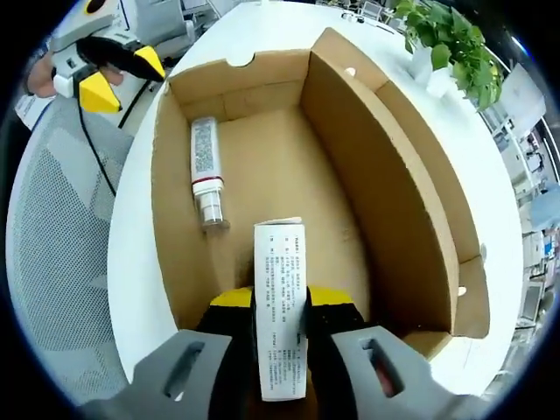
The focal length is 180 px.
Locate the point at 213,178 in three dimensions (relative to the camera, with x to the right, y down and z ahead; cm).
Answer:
(-5.8, -2.5, 15.3)

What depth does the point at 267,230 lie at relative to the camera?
0.101 metres

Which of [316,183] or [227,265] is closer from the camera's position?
[227,265]

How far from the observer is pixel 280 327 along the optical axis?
8.5cm

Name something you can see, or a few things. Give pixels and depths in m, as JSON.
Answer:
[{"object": "box floor", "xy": [280, 166], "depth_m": 0.190}, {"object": "carton", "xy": [280, 289], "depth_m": 0.092}, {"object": "white tube", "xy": [206, 171], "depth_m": 0.155}]

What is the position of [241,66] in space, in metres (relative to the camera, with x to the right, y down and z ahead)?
(-0.039, -0.139, 0.141)

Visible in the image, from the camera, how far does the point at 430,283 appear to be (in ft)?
0.302

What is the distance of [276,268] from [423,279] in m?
0.110

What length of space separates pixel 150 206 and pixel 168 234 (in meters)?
0.117

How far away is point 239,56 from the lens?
277 millimetres

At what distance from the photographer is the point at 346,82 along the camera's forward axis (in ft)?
0.405

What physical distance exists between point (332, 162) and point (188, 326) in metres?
0.196

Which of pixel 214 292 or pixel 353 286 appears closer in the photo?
pixel 214 292

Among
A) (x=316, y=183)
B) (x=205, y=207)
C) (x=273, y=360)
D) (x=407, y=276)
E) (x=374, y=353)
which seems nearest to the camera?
(x=374, y=353)

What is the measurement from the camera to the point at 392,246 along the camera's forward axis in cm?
13.1

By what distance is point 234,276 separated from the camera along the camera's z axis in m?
0.153

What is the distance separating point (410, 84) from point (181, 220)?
1.805 ft

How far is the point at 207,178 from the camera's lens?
15.3 cm
